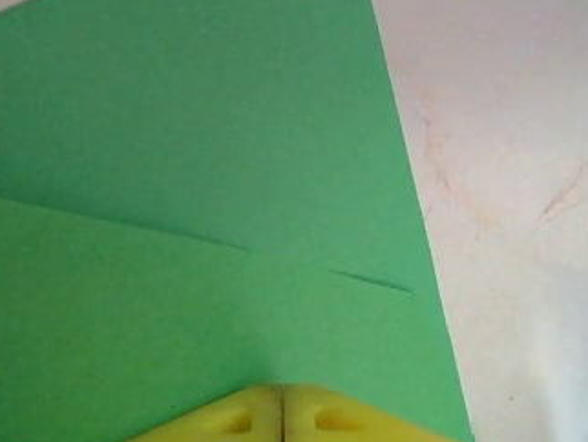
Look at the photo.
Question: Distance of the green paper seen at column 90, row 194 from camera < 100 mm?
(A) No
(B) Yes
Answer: (B)

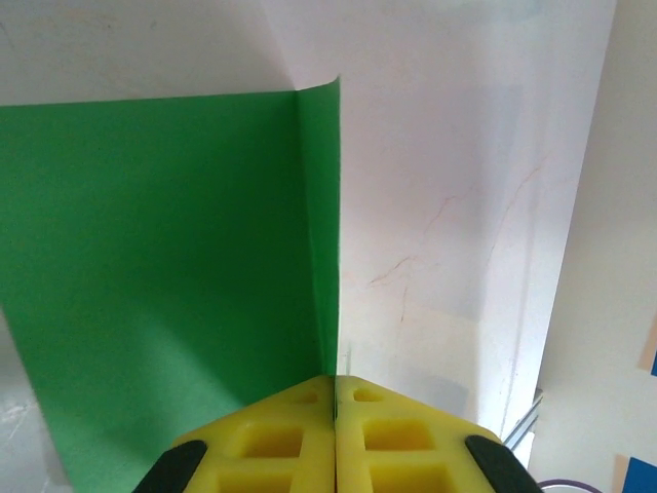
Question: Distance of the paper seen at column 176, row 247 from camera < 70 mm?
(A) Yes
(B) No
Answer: (B)

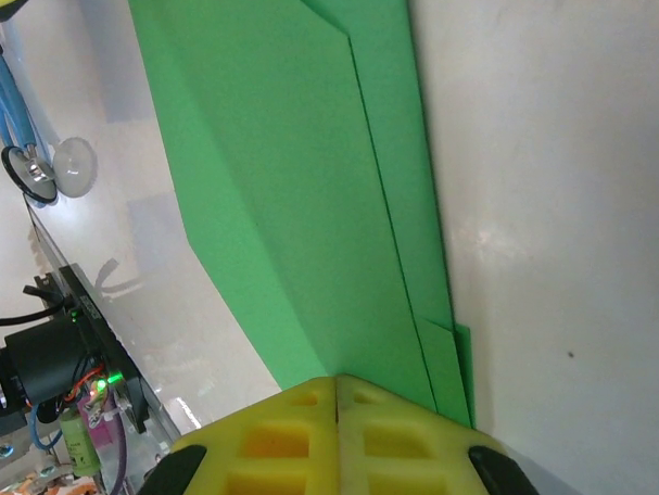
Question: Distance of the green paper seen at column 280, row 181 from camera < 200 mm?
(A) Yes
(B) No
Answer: (A)

